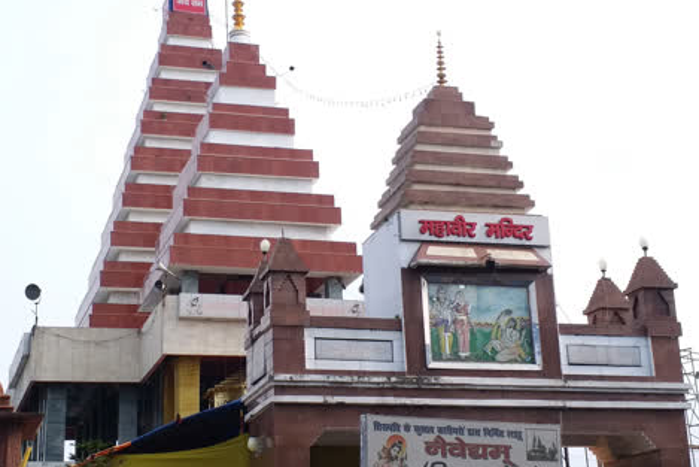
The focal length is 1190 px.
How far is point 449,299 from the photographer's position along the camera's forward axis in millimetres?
29198

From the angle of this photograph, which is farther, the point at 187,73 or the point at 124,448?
the point at 187,73

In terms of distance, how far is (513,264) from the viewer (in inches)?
1160

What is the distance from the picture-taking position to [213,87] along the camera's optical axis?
47.5m

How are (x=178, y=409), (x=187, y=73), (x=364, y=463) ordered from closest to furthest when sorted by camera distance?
(x=364, y=463)
(x=178, y=409)
(x=187, y=73)

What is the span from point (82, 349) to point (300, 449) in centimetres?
2014

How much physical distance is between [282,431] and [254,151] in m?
19.9

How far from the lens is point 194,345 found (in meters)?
41.1

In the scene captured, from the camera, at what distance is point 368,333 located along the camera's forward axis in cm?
2862

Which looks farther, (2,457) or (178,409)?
(178,409)

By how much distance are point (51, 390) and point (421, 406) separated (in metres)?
21.4

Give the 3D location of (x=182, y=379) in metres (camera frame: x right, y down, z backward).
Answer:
(-5.83, 5.10, -41.60)

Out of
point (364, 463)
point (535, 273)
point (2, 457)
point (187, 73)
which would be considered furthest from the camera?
point (187, 73)

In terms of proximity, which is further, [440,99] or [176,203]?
[176,203]

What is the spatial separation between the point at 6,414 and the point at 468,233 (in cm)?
1196

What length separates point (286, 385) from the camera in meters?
27.5

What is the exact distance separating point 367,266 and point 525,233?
4126mm

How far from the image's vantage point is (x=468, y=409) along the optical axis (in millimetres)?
28529

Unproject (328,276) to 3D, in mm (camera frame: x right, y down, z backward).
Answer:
(-772, 1592, -44041)

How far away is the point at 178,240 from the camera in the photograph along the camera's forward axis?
42647 millimetres

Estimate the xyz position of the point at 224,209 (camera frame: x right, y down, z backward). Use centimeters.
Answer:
(-459, -87, -4358)

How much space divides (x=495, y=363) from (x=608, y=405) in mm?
3068

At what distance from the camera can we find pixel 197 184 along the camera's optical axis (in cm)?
4428
